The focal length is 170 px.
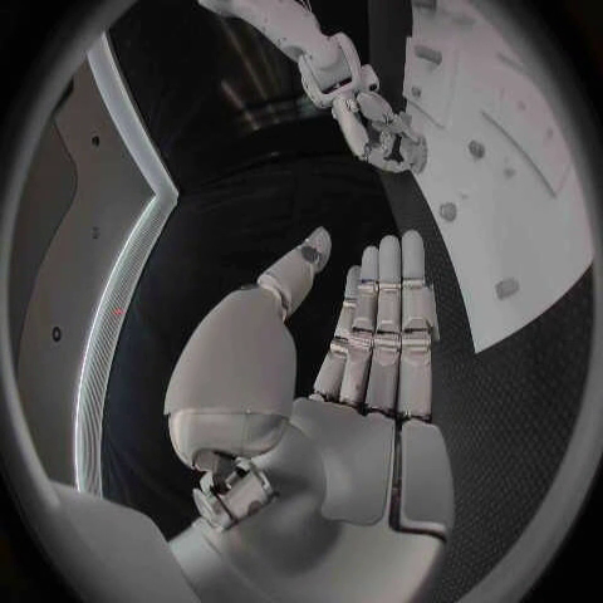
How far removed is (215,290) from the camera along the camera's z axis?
79.5 cm

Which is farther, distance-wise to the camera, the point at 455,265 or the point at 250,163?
the point at 250,163

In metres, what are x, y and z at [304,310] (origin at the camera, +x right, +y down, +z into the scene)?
(-0.005, 0.029, 0.652)

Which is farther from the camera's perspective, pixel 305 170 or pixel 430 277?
pixel 305 170

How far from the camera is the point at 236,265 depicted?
32.99 inches

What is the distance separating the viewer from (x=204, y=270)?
0.864 metres

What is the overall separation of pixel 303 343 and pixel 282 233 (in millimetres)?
507

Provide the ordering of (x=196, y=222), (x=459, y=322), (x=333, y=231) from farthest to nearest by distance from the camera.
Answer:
(x=196, y=222), (x=333, y=231), (x=459, y=322)

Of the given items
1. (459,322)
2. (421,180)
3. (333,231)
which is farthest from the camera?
(333,231)

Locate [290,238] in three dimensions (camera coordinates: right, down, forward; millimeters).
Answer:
(-77, -259, 849)

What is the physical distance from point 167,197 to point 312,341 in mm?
1653

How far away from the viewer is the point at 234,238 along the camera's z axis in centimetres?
92.8

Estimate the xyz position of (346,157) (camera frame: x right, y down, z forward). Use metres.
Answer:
(0.298, -0.858, 1.086)

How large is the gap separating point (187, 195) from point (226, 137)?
0.649 metres

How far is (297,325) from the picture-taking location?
25.05 inches

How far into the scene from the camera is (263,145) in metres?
1.116

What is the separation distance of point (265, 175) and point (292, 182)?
0.909 feet

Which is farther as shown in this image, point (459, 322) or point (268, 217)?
point (268, 217)

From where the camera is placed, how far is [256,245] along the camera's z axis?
87.2cm

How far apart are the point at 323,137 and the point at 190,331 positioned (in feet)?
4.521

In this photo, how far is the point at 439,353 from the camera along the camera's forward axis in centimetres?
25.0

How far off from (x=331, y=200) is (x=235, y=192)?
74.3cm

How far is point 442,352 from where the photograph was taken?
238 millimetres
